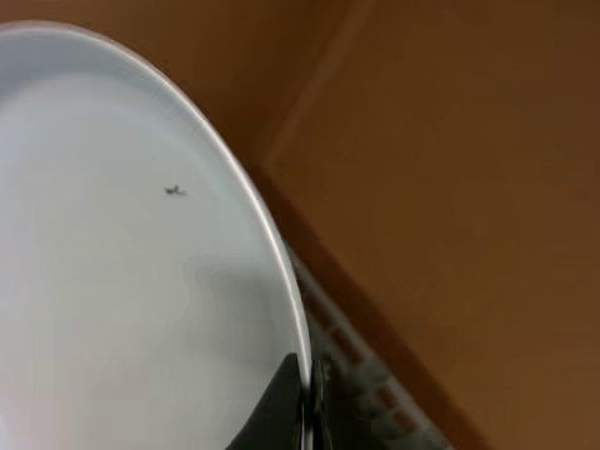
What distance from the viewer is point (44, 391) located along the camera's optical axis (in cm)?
14.9

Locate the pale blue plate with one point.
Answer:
(75, 275)

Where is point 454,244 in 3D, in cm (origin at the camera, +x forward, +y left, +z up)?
(51.6, -19.8, -2.5)

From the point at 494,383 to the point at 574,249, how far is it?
0.208 meters

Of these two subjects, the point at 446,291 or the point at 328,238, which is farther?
the point at 328,238

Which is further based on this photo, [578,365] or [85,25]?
[578,365]

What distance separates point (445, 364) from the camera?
0.554m

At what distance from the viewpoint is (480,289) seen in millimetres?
511

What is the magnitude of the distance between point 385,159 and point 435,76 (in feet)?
0.392

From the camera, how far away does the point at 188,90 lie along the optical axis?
444mm

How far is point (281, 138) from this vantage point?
633mm

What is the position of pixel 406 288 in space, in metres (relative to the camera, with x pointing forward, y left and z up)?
(0.571, -0.151, -0.089)

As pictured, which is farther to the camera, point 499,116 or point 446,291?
point 446,291

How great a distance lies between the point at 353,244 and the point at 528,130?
0.906 feet

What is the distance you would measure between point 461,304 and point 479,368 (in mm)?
90

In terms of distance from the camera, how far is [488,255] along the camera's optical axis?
1.620 ft

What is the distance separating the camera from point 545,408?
19.44 inches

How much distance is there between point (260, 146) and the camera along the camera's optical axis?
0.634 metres
